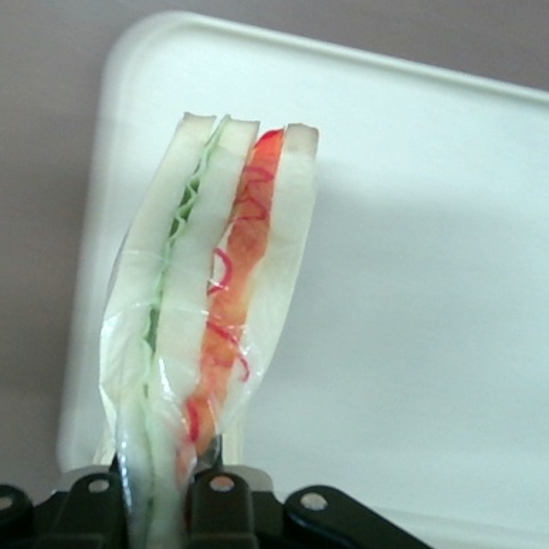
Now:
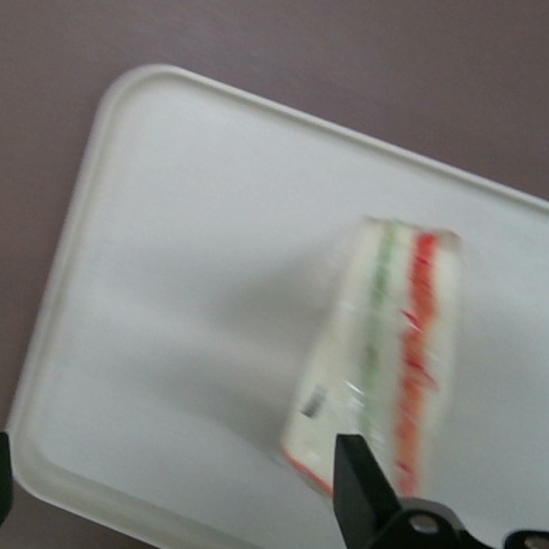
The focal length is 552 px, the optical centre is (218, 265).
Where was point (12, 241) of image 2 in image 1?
[17, 241]
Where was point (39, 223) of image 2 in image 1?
[45, 216]
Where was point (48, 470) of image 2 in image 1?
hidden
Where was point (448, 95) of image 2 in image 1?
[487, 0]
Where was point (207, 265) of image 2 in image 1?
hidden
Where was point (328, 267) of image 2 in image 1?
[375, 210]
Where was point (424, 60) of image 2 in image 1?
out of view
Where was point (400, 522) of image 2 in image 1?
on the gripper
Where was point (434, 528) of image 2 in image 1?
on the gripper
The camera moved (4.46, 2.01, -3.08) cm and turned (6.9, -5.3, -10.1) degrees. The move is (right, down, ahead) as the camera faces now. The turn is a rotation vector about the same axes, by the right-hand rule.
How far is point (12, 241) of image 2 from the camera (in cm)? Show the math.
Same point in image 1: (17, 241)
Lens distortion: small
Without the rotation = (17, 241) rotated by (-6.9, 5.3, 10.1) degrees = (74, 278)
Shift in x = 74 - 12 = 62 px
Pixels from centre = 74 - 218 = -144 px
Depth = (focal length · move right - pixels from centre · move ahead) / shift = (552 · 4.46 - (-144) · (-3.08)) / 62 = (2461.92 - 443.52) / 62 = 2018.4 / 62 = 32.6 cm
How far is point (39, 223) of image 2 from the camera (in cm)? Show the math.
Same point in image 1: (45, 216)
Lens distortion: small
Without the rotation = (45, 216) rotated by (-6.9, 5.3, 10.1) degrees = (105, 258)
Shift in x = 105 - 39 = 66 px
Pixels from centre = 105 - 218 = -113 px
Depth = (focal length · move right - pixels from centre · move ahead) / shift = (552 · 4.46 - (-113) · (-3.08)) / 66 = (2461.92 - 348.04) / 66 = 2113.88 / 66 = 32.0 cm
